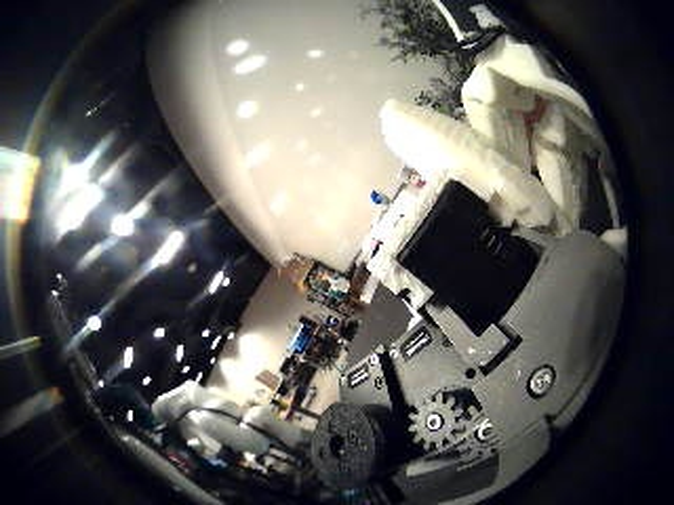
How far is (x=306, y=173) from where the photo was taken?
1.070m

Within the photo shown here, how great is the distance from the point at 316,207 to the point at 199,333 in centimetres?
547.3

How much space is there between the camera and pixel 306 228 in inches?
72.33

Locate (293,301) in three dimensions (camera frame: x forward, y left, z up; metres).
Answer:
(5.905, 1.601, -2.033)

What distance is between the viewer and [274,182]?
4.316ft

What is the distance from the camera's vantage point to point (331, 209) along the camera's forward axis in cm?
131.4

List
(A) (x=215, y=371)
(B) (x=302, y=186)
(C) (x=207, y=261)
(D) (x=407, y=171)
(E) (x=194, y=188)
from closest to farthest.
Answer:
(D) (x=407, y=171) < (B) (x=302, y=186) < (E) (x=194, y=188) < (C) (x=207, y=261) < (A) (x=215, y=371)

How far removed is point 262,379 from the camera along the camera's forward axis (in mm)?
3871

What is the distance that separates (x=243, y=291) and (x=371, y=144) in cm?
617.8

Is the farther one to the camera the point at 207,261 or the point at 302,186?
the point at 207,261

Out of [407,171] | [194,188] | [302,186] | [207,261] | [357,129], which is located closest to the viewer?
[407,171]

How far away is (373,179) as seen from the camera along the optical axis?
0.875 meters

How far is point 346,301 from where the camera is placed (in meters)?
1.674

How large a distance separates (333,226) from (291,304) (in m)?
5.186

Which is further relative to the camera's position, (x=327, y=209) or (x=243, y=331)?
(x=243, y=331)

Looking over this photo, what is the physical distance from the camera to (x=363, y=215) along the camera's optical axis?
119.4 cm

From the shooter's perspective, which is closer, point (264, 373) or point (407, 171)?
point (407, 171)

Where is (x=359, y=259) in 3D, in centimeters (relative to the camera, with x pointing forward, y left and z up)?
(189.6, -28.8, -12.3)

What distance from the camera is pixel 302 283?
257.6 centimetres

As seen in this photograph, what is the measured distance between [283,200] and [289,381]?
5.087m

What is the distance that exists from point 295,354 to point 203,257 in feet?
13.773

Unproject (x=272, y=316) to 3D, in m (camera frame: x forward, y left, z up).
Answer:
(5.553, 2.371, -2.556)

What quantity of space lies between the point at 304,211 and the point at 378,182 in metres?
0.868
